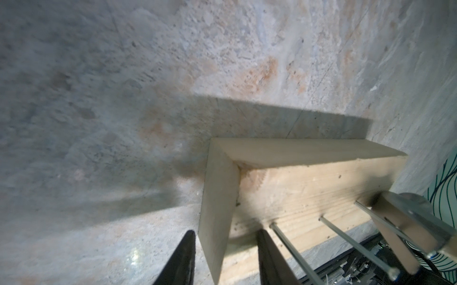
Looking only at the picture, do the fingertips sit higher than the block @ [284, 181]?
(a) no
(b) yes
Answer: (a) no
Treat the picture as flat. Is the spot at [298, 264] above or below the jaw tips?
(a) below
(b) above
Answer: (a) below
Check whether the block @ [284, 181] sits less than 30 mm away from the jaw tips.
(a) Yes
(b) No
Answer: (b) No
